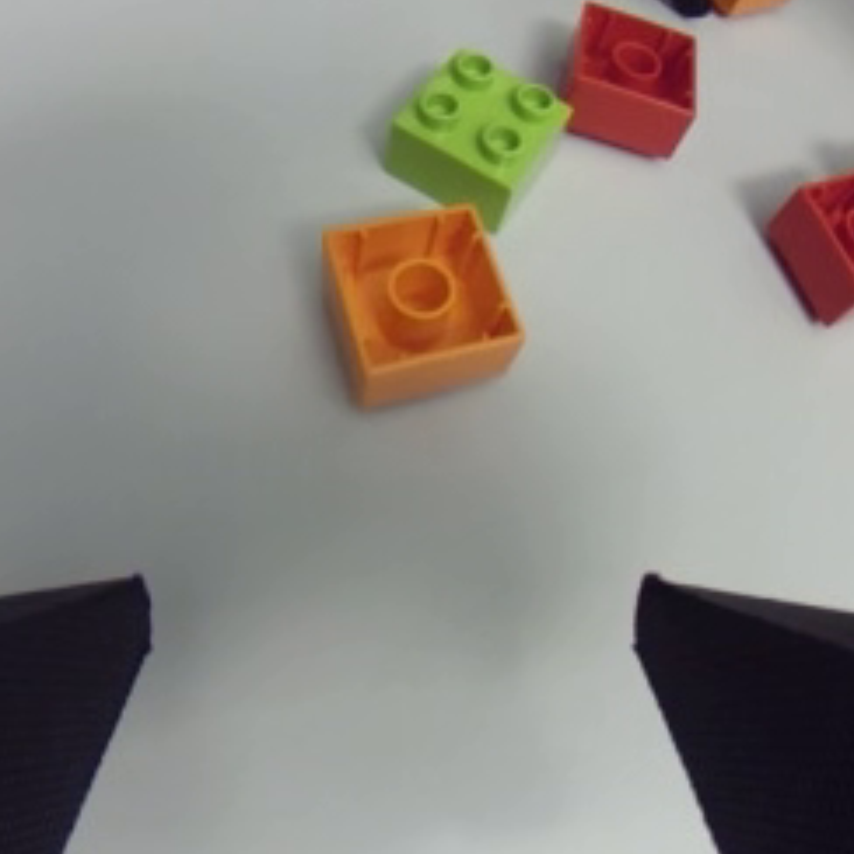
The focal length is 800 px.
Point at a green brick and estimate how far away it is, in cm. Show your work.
Position in the image: (477, 131)
Endpoints: (415, 98), (535, 170)
Size in pixels = √((535 − 415)² + (170 − 98)²) = 140 px
Actual size ≈ 3.1 cm
Distance = focal length × actual size ÷ size in pixels = 800 × 3.1 ÷ 140 = 17.7 cm
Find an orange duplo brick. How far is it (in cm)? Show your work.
Position in the image: (428, 334)
Endpoints: (333, 324), (499, 279)
Size in pixels = √((499 − 333)² + (324 − 279)²) = 172 px
Actual size ≈ 3.4 cm
Distance = focal length × actual size ÷ size in pixels = 800 × 3.4 ÷ 172 = 15.8 cm
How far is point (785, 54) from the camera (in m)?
0.227
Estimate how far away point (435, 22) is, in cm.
20.9
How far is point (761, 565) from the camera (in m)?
0.161
